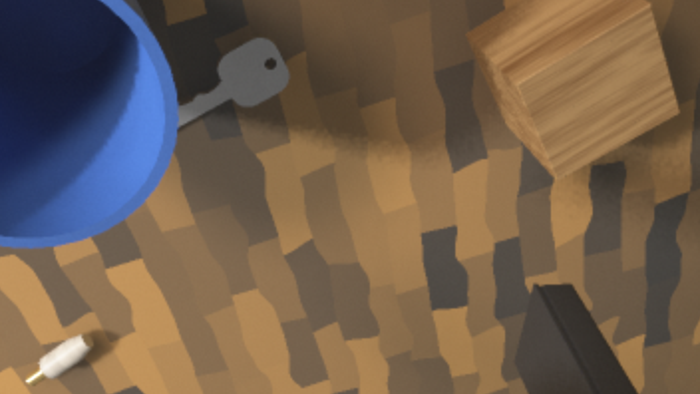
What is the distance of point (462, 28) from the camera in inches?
10.11

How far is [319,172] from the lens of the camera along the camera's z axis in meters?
0.273

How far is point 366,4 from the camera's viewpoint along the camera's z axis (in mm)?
244

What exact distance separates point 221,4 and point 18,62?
65 mm

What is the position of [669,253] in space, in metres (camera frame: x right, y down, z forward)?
(0.136, 0.025, 0.339)

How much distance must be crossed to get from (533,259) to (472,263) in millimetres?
27

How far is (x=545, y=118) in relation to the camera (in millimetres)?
234

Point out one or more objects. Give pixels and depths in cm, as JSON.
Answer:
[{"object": "key", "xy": [241, 78], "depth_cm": 24.2}, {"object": "plug", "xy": [60, 359], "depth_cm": 27.8}, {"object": "cube", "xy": [575, 68], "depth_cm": 22.7}, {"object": "cup", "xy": [10, 86], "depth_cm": 21.1}]

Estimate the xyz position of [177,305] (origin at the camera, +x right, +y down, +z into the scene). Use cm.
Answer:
(-6.9, 4.3, 29.0)

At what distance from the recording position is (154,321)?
291mm

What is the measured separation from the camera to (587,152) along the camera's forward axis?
9.64 inches

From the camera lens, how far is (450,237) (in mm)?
305

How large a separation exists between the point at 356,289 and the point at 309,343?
0.111 feet

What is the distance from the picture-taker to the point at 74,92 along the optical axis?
216 mm
